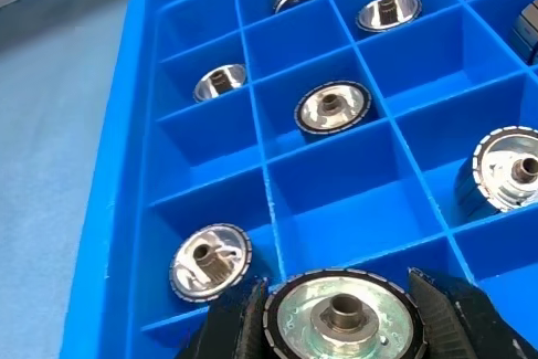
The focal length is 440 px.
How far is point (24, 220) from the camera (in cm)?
28.1
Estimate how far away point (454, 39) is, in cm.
19.7
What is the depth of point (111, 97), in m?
0.19
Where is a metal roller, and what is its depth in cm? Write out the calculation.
Pixel: (344, 331)
Edge pixels: (267, 357), (422, 357)
Apparent size = 422 - 267 = 155 px
Physical size ~ 3.2 cm
Depth = focal length * physical size / apparent size = 440 * 3.2 / 155 = 9.1 cm
